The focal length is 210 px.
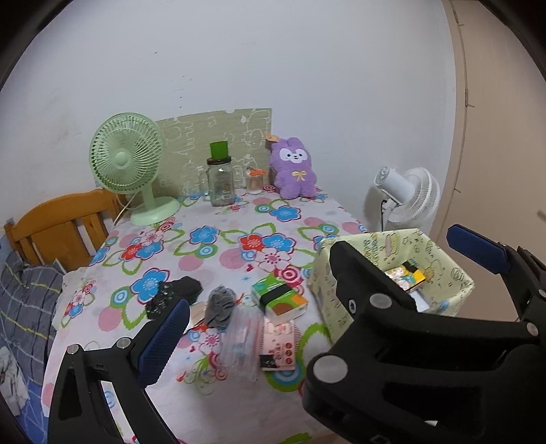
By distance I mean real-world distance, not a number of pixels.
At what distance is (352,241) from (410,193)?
1.989 ft

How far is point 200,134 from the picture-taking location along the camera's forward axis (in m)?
0.594

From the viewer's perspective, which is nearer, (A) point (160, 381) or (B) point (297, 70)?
(A) point (160, 381)

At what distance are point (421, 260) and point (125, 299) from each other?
1.694 feet

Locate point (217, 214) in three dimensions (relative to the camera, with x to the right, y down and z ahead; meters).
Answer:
(-0.158, -0.067, 0.559)

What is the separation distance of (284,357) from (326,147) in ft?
2.360

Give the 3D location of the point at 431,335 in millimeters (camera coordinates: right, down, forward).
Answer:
(44, 27, 42)

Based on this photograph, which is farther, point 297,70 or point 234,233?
point 297,70

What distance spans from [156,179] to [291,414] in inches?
29.30

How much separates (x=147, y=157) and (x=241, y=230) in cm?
29.5

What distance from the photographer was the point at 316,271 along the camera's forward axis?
28.9 cm

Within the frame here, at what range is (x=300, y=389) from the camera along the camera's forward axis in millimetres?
196

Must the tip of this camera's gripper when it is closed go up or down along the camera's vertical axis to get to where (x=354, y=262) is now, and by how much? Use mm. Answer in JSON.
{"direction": "up", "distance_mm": 25}

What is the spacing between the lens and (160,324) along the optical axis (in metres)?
0.082

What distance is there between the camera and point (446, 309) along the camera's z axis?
16.4 centimetres

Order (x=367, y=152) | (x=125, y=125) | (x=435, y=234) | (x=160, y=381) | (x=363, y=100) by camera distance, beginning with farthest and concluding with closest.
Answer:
(x=435, y=234) → (x=367, y=152) → (x=363, y=100) → (x=125, y=125) → (x=160, y=381)

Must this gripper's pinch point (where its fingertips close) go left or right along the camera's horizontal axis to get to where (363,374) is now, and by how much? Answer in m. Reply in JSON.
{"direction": "right", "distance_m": 0.022}

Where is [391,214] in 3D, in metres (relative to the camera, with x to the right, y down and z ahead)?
(0.476, -0.100, 0.765)

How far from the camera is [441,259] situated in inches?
9.60

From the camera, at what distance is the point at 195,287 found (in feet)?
1.017

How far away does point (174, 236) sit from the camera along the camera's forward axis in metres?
0.467

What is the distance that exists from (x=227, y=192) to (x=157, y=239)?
238 mm

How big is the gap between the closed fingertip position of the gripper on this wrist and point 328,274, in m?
0.128

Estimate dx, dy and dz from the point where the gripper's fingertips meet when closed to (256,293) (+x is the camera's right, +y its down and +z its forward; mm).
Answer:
(-27, 44, 163)

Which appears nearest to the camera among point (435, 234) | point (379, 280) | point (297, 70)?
point (379, 280)

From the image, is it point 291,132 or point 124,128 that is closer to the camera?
point 124,128

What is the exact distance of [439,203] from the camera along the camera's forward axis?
983 mm
